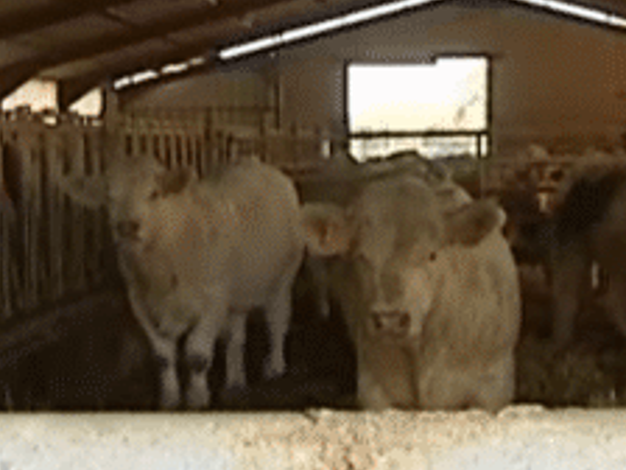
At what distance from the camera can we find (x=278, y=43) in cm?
3202

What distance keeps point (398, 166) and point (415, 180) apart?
632cm

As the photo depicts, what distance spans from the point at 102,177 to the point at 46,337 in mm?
2576

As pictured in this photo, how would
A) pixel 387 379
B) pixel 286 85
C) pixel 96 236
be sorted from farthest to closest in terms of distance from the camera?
pixel 286 85 → pixel 96 236 → pixel 387 379

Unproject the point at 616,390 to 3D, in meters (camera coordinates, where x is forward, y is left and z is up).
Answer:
(8.67, -1.56, -0.80)

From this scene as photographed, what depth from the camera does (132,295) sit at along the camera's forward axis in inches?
382

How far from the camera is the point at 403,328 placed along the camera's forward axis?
5741 mm

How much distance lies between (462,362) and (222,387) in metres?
4.01

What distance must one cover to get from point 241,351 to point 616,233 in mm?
2530

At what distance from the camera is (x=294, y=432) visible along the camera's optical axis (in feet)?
4.03

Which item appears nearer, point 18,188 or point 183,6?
point 18,188

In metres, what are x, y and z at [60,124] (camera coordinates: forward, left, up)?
(15.27, 2.20, 0.97)

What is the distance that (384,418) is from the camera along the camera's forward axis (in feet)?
4.09

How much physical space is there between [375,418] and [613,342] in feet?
32.7

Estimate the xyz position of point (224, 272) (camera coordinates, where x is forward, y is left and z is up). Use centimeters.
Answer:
(1006, 51, -22)

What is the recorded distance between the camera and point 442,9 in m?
32.5

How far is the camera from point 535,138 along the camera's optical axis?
97.0ft

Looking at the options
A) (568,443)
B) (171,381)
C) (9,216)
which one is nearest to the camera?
(568,443)

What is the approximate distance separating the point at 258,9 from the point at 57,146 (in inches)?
498

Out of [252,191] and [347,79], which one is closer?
[252,191]

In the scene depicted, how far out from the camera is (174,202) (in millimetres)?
9738

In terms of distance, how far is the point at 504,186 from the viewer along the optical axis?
1735 cm

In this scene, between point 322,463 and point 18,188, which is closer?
point 322,463
